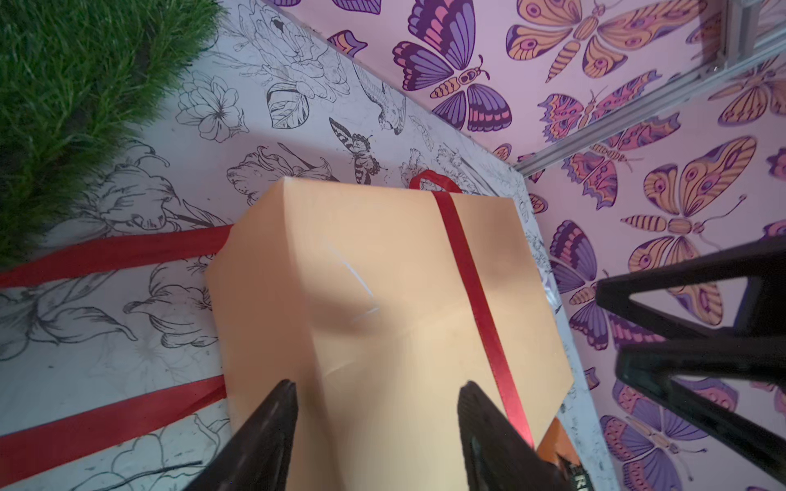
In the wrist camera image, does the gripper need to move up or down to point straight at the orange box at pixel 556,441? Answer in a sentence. In this camera frame, the fingers aim at the orange box at pixel 556,441 once they move down.
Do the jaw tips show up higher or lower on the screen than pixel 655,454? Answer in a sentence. The jaw tips are higher in the photo.
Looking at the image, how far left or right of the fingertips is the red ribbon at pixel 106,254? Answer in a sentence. The off-center distance of the red ribbon at pixel 106,254 from the gripper centerline is 16.6 cm to the left.
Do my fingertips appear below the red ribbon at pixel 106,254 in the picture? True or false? True.
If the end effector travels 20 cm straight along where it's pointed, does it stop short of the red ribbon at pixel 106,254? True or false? False.
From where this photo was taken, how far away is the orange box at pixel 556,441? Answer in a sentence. The orange box at pixel 556,441 is at a depth of 28.5 cm.
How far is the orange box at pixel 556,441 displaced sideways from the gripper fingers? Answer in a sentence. Centering the tool tip on the orange box at pixel 556,441 calls for a sideways translation of 18.3 cm to the right.
